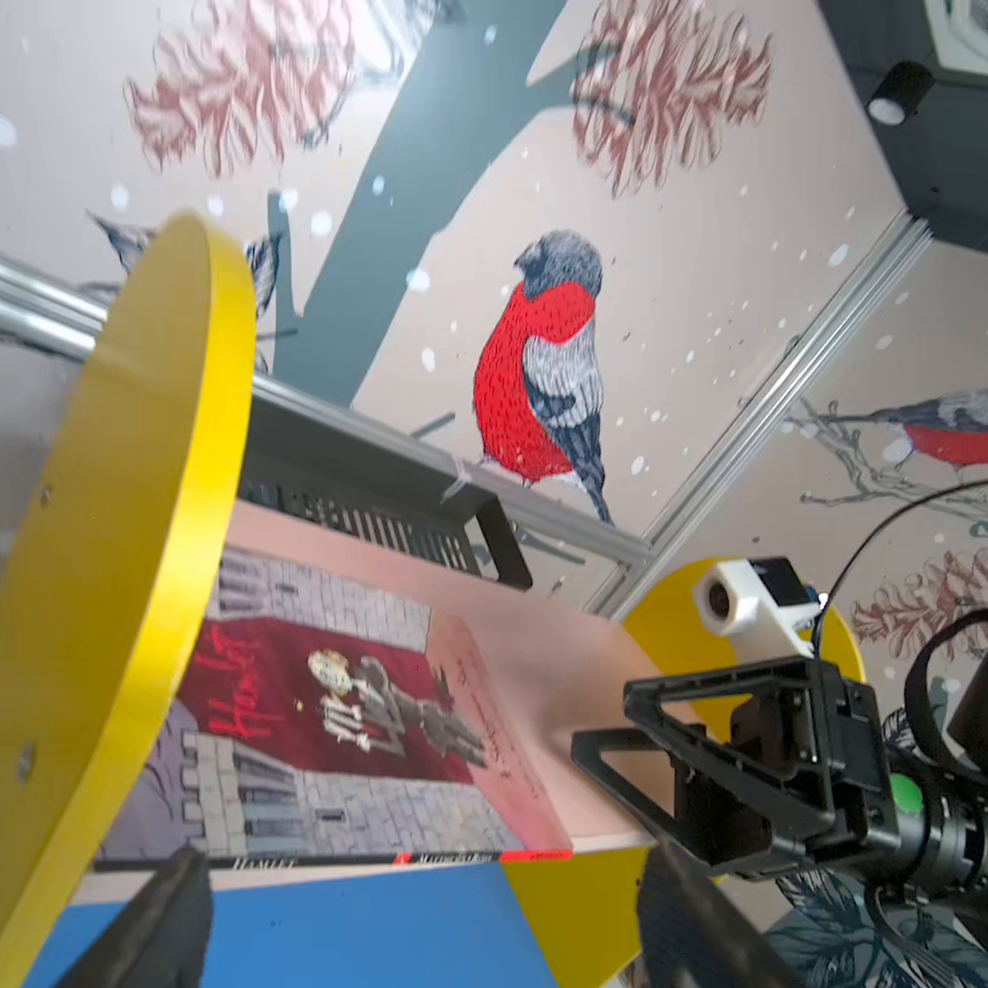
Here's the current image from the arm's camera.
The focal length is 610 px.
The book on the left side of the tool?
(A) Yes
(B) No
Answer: A
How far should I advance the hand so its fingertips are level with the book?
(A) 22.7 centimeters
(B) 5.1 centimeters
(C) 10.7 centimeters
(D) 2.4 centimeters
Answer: C
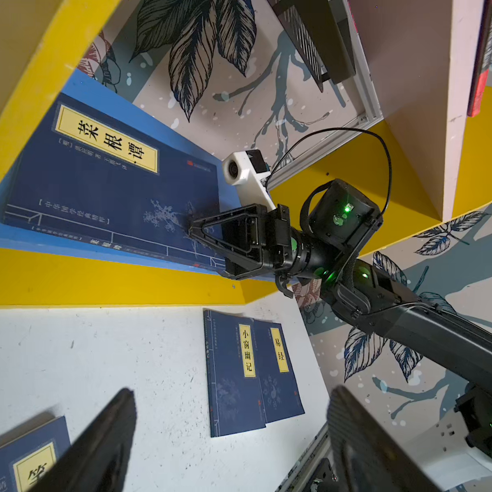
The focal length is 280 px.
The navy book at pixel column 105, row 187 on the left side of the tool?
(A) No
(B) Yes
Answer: B
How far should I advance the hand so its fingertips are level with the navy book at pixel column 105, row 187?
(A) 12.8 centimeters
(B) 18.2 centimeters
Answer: B
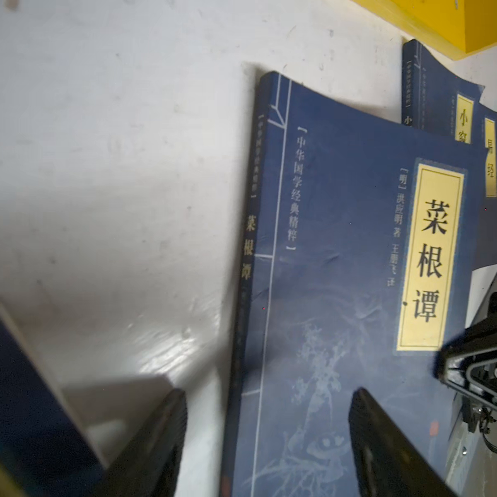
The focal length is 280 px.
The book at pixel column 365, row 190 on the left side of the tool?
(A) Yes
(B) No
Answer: B
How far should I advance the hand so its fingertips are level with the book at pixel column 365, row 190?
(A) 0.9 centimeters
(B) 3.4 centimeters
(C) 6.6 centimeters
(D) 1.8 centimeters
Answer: C
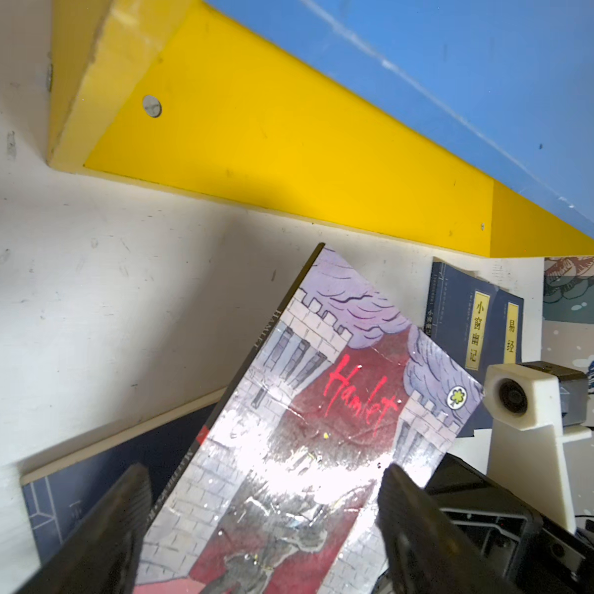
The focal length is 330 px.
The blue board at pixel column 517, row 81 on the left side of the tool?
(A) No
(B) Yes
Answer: A
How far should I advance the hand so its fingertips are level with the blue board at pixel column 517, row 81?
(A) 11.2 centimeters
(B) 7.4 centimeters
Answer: B
